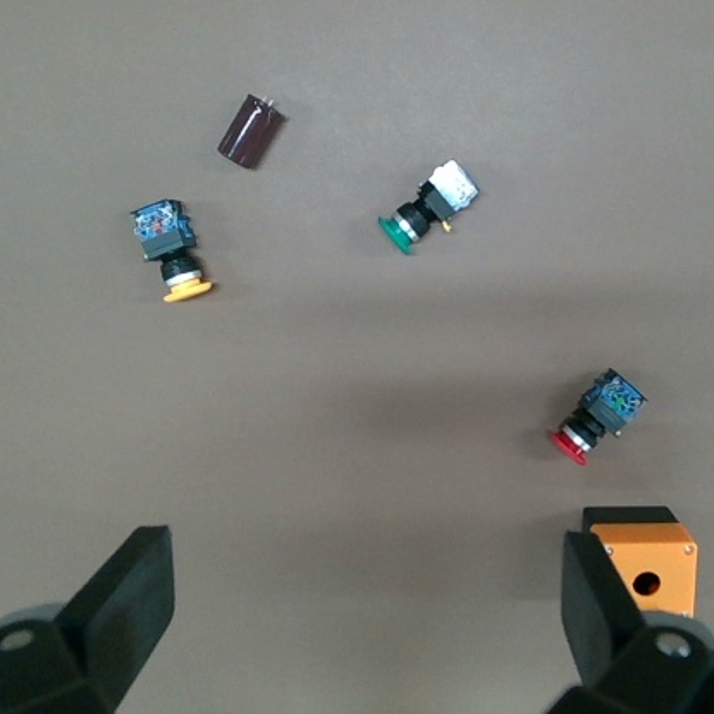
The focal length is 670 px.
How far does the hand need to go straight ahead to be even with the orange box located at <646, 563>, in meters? Roughly 0.337 meters ahead of the tips.
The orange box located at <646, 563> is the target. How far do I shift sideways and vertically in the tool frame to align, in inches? You'd move 7.7 inches right and 7.3 inches down.
